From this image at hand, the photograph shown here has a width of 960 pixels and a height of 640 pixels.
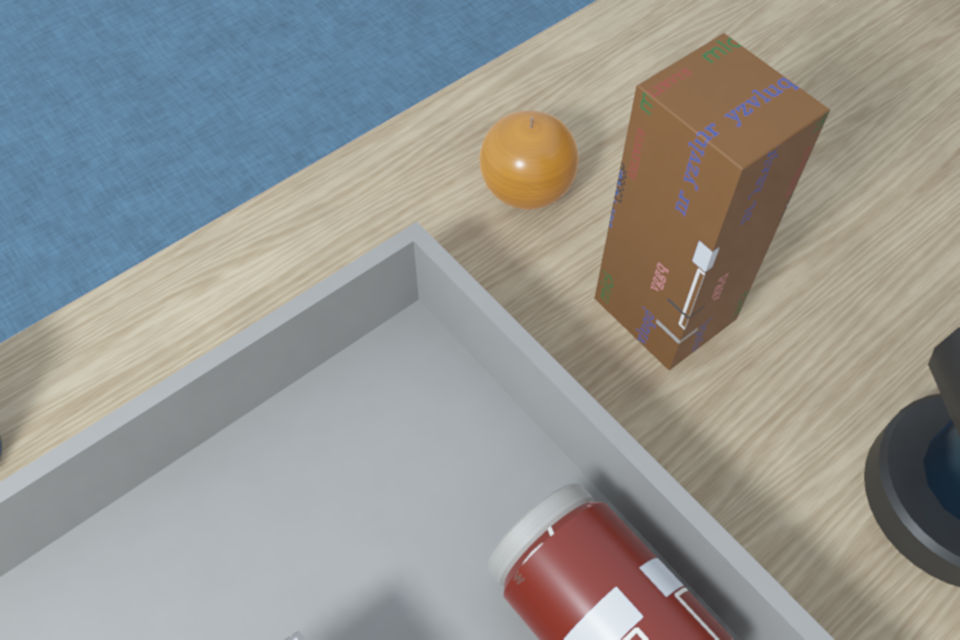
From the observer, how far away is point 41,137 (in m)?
1.857

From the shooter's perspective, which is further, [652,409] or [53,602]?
[652,409]

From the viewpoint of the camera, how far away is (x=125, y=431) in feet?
1.835

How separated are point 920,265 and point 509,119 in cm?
33.6

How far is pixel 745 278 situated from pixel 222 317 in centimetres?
37.6

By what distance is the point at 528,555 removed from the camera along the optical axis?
1.675ft

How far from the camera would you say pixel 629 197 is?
1.904 feet

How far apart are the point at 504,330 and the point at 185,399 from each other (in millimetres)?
205

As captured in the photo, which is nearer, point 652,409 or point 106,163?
point 652,409

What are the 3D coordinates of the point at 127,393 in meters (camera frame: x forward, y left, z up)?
(0.649, 0.248, -0.052)

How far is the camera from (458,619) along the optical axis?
56.4 cm

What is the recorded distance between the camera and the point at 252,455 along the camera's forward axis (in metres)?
0.621

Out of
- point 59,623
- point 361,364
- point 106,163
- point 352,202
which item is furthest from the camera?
point 106,163

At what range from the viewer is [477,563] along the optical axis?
22.93 inches

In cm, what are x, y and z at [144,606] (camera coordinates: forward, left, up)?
(56.7, 20.6, -17.6)

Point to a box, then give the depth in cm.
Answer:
(701, 194), 51.9 cm

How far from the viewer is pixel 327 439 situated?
628mm

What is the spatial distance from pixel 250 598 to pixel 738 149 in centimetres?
39.1
